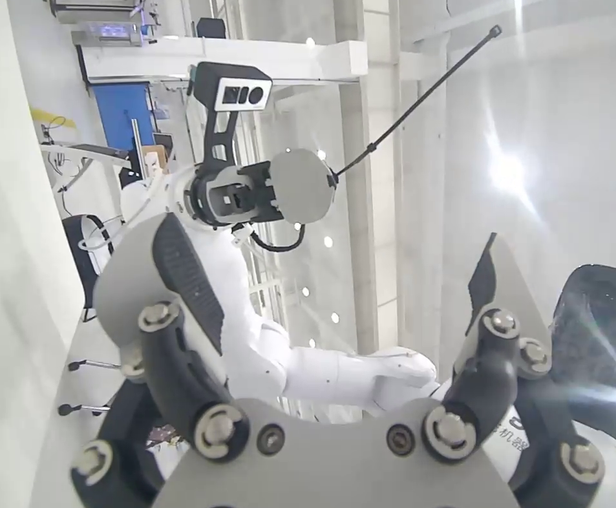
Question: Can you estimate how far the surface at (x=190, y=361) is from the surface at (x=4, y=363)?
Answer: 0.34 m

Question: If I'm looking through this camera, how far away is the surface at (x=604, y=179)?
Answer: 2.44 m

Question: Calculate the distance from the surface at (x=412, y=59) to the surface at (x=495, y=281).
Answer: 4.91 m

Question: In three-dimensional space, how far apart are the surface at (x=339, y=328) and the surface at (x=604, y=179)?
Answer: 4.88 m

